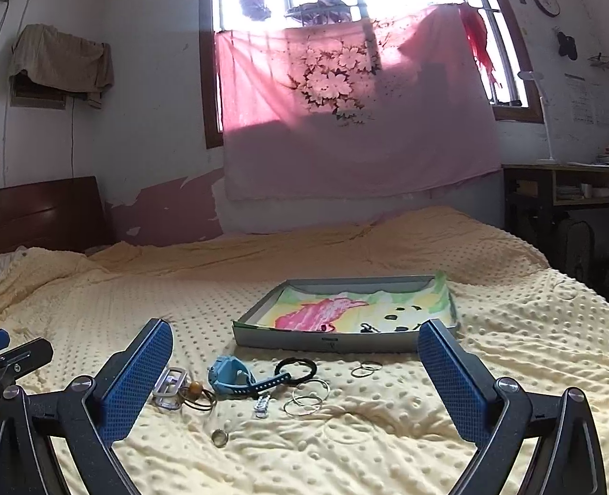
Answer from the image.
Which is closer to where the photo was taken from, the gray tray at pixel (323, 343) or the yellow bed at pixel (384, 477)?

Looking at the gray tray at pixel (323, 343) and the yellow bed at pixel (384, 477), the camera sits closer to the yellow bed.

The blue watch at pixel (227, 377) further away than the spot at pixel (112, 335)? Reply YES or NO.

NO

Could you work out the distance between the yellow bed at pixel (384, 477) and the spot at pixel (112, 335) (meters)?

The actual distance between the yellow bed at pixel (384, 477) and the spot at pixel (112, 335) is close to 0.56 meters.

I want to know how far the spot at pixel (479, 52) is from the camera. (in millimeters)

The depth of the spot at pixel (479, 52) is 1042 millimeters.

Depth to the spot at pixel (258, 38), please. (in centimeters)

From the viewpoint of this photo, the spot at pixel (258, 38) is 123 centimeters away.

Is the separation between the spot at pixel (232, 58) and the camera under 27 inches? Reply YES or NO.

NO

